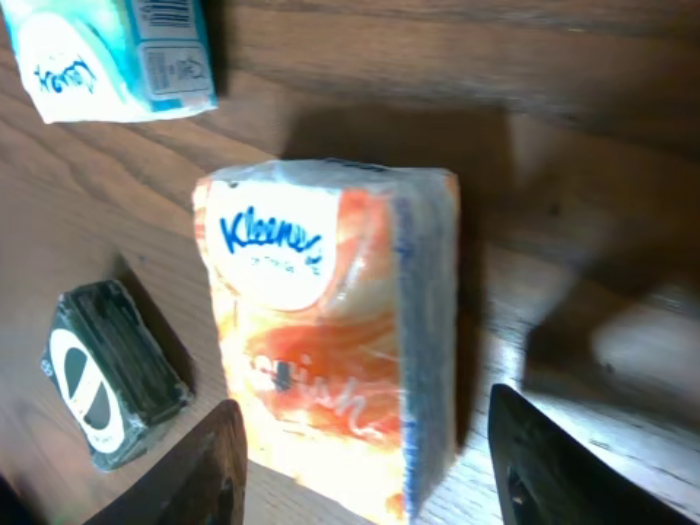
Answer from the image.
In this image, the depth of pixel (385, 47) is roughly 10 cm.
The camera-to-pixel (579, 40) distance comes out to 8 cm.
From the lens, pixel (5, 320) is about 32 cm away.
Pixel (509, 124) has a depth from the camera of 9 cm.
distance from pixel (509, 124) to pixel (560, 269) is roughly 3 cm
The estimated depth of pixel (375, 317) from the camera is 8 cm.
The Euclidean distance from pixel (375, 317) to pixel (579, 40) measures 6 cm.
